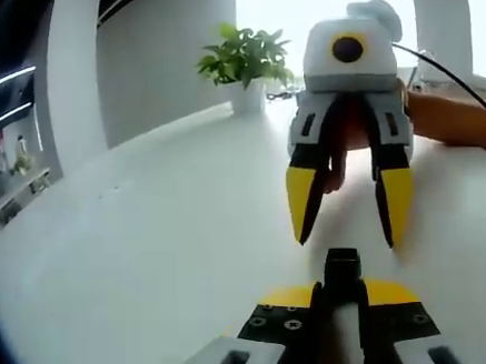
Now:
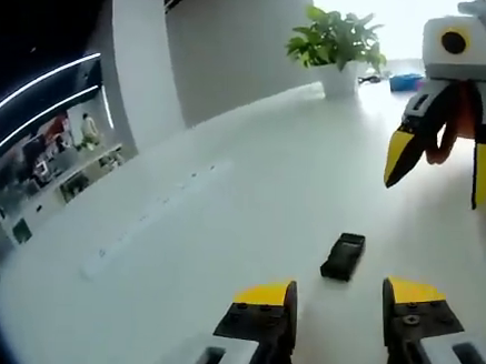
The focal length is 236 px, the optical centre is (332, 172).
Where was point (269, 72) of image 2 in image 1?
[189, 91]
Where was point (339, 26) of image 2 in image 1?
[248, 43]
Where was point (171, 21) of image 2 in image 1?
[103, 35]
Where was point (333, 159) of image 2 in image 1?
[219, 173]
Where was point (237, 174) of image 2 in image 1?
[137, 192]
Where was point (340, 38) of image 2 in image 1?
[248, 55]
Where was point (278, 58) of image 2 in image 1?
[198, 76]
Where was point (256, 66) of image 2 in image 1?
[177, 84]
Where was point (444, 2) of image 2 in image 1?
hidden
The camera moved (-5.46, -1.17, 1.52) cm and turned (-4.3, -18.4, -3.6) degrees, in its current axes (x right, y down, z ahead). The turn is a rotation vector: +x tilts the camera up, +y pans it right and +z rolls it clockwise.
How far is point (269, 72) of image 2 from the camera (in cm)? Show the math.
Match in image 1: (189, 91)
Lens distortion: too large to triangulate
Estimated depth ≈ 232.2 cm
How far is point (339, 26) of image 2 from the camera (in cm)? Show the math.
Match in image 1: (248, 43)
Lens distortion: too large to triangulate
Estimated depth ≈ 68.6 cm
